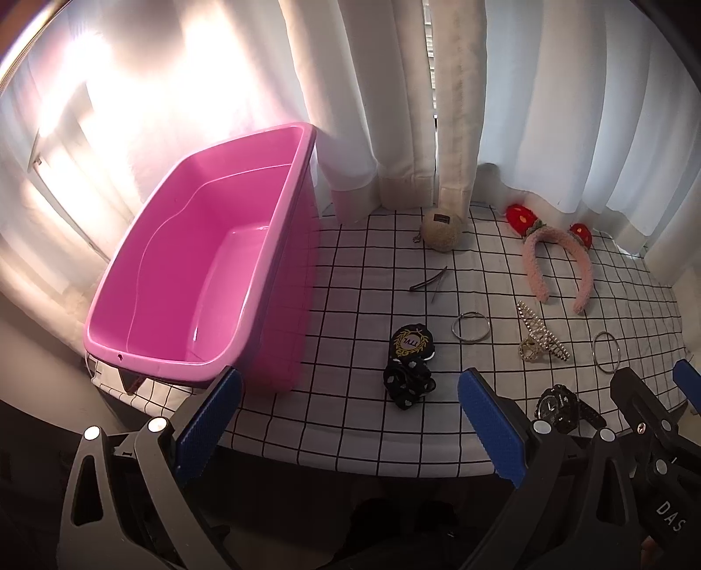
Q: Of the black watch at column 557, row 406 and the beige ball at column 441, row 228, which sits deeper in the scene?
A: the beige ball
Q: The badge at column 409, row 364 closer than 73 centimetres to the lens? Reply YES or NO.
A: YES
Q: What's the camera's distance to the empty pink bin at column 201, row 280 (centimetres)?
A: 42 centimetres
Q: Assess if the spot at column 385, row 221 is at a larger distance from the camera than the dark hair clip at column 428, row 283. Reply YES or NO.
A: YES
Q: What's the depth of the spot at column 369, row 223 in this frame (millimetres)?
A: 456 millimetres
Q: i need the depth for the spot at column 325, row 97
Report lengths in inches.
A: 11 inches
